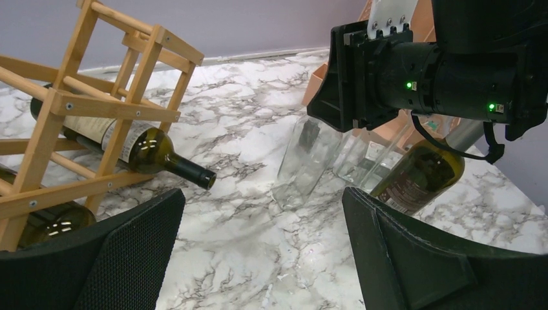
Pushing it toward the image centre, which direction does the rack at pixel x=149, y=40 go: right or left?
right
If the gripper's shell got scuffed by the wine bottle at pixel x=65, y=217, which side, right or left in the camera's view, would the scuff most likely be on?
left
